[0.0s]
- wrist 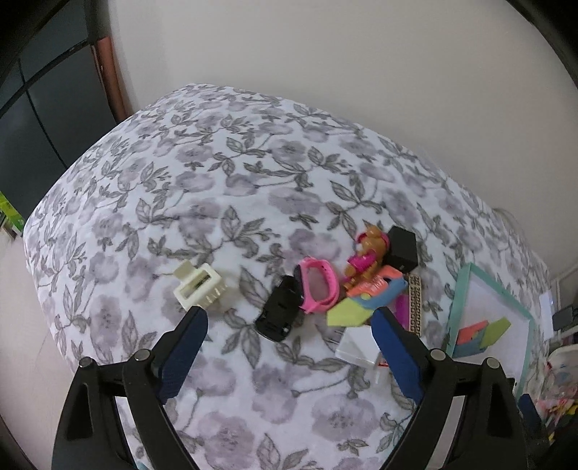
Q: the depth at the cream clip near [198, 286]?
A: 8.8 inches
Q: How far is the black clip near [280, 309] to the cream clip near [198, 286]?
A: 3.7 inches
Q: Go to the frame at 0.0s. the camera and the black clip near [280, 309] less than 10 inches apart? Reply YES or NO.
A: YES
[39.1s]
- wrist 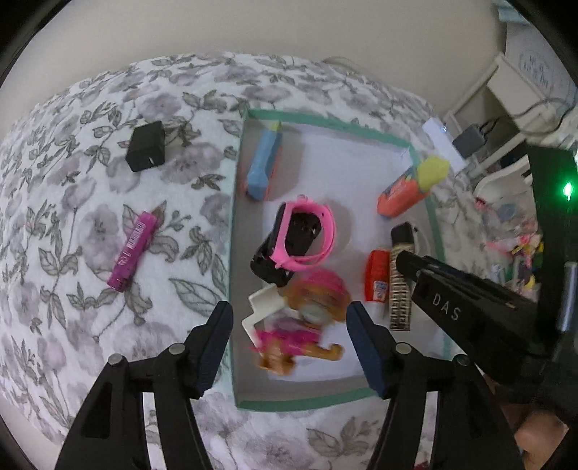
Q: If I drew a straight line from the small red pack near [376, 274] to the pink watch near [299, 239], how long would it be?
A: 3.2 inches
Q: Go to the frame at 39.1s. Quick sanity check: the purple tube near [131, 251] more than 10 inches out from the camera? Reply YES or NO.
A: NO
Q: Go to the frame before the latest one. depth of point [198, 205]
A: 11.5 inches
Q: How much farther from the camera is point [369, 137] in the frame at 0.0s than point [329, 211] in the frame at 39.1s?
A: 8.6 inches
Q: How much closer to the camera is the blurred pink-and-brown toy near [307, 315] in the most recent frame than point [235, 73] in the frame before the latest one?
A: 12.8 inches
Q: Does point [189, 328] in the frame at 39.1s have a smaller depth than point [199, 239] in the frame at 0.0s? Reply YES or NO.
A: YES
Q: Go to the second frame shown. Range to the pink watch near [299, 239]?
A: 7.2 inches
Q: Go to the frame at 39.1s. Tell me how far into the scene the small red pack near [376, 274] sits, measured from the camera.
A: 7.6 inches
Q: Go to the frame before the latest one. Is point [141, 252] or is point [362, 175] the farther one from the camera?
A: point [362, 175]
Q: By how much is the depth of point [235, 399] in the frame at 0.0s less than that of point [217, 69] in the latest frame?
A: 3.3 inches
